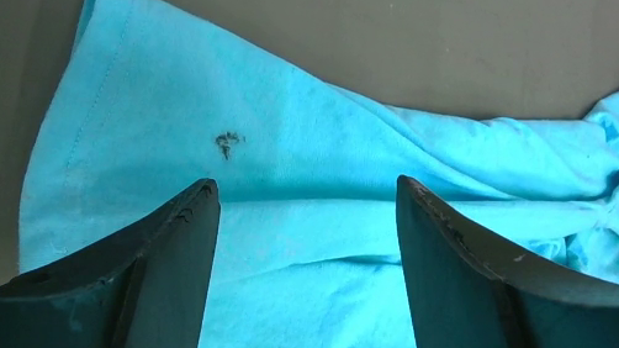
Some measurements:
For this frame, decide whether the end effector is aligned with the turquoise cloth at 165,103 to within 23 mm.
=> No.
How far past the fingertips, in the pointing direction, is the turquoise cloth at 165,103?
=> Around 0.044 m forward.
